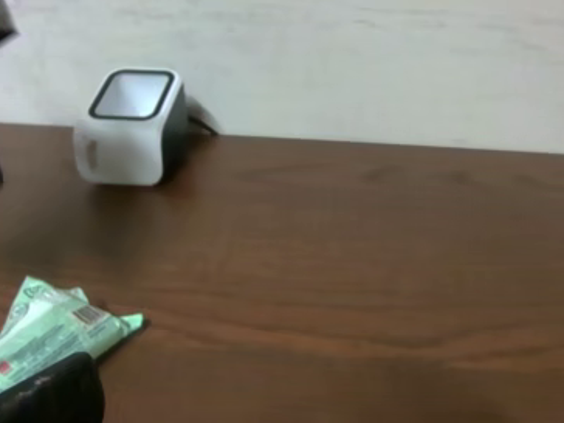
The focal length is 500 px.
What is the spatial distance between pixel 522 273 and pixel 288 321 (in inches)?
7.31

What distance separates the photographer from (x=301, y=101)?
58.8 centimetres

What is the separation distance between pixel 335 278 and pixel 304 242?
54 millimetres

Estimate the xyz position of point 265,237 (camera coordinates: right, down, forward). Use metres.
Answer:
(-0.013, 0.022, 0.433)

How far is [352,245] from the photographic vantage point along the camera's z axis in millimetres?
417

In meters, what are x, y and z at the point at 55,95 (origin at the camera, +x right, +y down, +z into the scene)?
(-0.274, -0.142, 0.650)

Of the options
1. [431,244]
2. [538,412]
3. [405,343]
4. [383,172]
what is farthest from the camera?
[383,172]

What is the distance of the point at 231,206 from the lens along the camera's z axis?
48.0 cm

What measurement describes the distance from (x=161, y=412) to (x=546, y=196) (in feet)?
1.299

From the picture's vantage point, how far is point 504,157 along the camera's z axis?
0.551 metres

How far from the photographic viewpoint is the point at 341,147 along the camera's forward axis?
23.08 inches

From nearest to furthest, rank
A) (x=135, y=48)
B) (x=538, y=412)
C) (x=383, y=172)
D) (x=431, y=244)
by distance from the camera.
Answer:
1. (x=538, y=412)
2. (x=431, y=244)
3. (x=383, y=172)
4. (x=135, y=48)

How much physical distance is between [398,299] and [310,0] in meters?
0.340

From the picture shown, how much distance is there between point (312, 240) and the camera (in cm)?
42.5

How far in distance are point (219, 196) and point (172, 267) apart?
0.113 m

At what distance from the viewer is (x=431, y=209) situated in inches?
18.12

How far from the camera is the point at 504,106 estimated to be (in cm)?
54.2

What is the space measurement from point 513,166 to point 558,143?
0.074m

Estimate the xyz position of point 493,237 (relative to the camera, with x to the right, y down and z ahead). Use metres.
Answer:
(0.182, 0.023, 0.415)

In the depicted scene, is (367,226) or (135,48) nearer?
(367,226)

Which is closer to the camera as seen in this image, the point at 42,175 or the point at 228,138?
the point at 42,175

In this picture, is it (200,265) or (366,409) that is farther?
(200,265)

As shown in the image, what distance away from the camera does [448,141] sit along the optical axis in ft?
1.887
